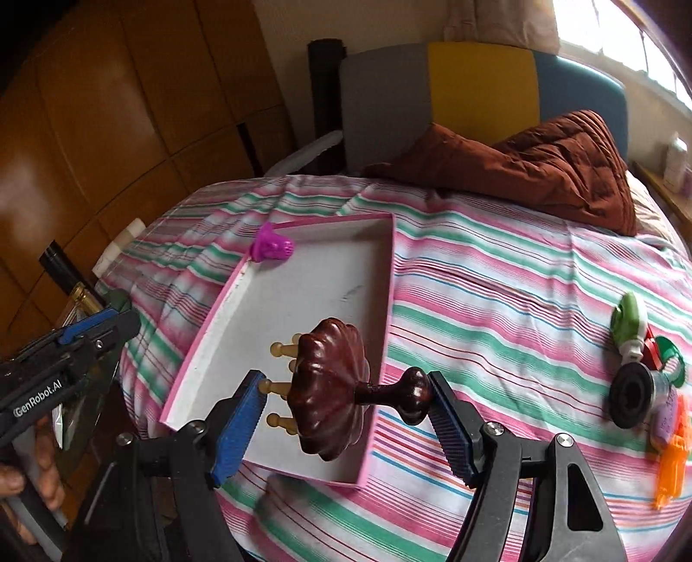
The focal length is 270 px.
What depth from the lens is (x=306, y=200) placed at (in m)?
0.47

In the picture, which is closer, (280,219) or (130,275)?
(280,219)

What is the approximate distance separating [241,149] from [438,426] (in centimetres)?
137.3

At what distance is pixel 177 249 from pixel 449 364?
0.56m

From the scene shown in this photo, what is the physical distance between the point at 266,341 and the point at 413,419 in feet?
0.65

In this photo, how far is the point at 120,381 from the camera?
27.5 cm

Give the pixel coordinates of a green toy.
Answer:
(627, 320)

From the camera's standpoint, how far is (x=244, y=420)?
0.09 m

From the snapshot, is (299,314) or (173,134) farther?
(173,134)

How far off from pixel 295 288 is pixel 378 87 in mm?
920

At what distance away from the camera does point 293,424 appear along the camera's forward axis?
4.13 inches

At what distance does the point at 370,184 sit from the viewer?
461 millimetres

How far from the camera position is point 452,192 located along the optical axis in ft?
1.28

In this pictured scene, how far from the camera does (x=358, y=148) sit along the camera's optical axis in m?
0.95

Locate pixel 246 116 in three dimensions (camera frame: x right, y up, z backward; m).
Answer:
(-0.483, 0.927, -1.019)

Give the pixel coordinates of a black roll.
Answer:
(632, 396)

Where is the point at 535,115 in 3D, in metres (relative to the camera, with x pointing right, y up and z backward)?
(0.615, 0.602, -0.522)

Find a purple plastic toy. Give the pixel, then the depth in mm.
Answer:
[273, 247], 327 mm

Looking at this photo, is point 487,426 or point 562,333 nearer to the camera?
point 487,426

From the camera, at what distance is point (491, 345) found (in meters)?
0.21
